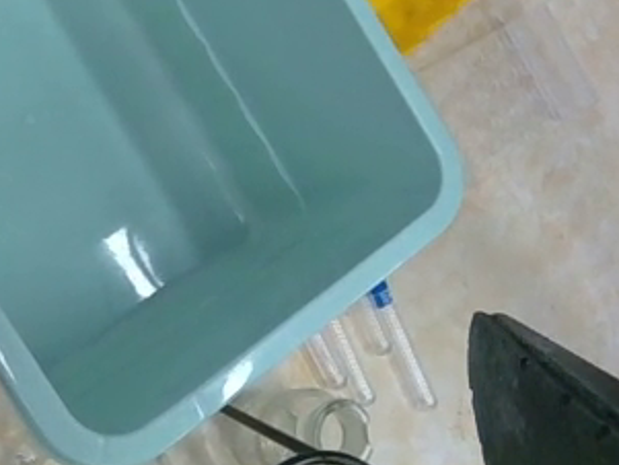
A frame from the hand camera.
The distance from the camera to the spot at pixel [120, 410] comes out to 32.4 cm.
The picture puts the spot at pixel [202, 68] at a depth of 47.0 cm.
Seen from the camera, the spot at pixel [350, 223] lies at a depth of 42.2 cm.
Between the spot at pixel [120, 410] and the spot at pixel [336, 147], the distance is 17.1 cm.
When the spot at pixel [171, 68] and the spot at pixel [607, 7] are compared by camera distance, the farther is the spot at pixel [607, 7].
